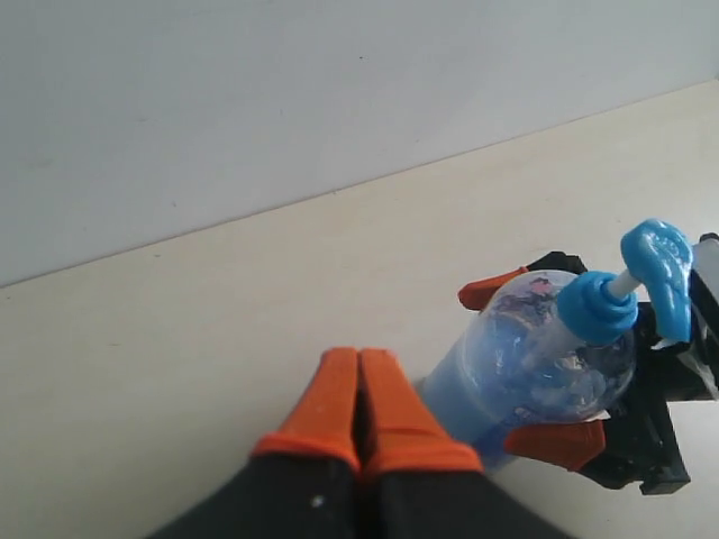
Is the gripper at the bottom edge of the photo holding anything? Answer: No, its orange-tipped fingers look closed with nothing between them.
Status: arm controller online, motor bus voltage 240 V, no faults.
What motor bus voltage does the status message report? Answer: 240 V
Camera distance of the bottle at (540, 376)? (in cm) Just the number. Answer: 30.2
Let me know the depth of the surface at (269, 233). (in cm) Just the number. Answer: 52.3
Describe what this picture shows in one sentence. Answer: A clear bottle with a blue pump top is held by a black and orange gripper on the right, above a pale beige surface beside a light grey wall, while another gripper's orange-tipped fingers show at the bottom.
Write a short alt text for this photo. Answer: A clear pump bottle with a blue top held in a black and orange gripper.
